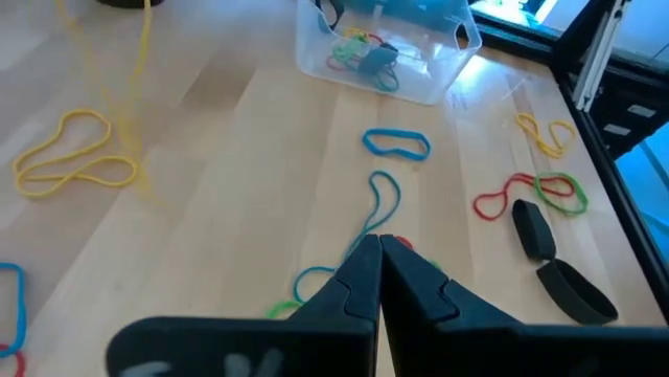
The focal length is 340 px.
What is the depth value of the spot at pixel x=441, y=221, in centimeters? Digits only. 30.3
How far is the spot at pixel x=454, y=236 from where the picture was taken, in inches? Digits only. 11.7
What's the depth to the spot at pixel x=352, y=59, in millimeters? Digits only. 361
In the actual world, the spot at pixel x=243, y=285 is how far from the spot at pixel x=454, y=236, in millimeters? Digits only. 181
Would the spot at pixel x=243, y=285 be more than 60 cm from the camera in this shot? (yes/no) no
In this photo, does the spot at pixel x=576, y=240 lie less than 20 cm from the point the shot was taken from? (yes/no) no
